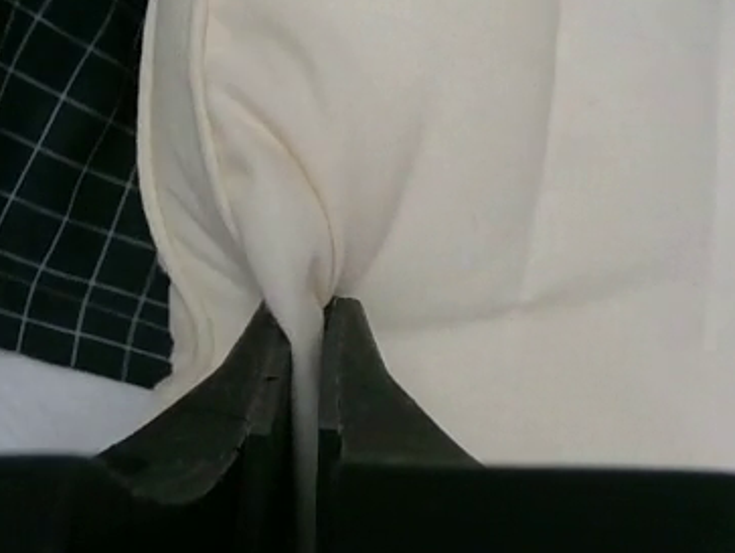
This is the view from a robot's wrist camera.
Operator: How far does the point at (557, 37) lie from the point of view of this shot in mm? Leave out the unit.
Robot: 242
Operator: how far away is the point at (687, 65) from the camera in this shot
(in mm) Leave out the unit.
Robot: 267
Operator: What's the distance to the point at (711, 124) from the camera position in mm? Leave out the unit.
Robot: 274
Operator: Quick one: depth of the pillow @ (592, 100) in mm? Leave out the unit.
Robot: 247
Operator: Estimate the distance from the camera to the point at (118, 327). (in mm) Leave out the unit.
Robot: 265
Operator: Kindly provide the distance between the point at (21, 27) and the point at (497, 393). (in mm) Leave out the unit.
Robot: 198
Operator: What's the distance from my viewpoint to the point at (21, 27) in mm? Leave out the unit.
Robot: 262
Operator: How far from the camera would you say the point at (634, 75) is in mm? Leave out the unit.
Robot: 255
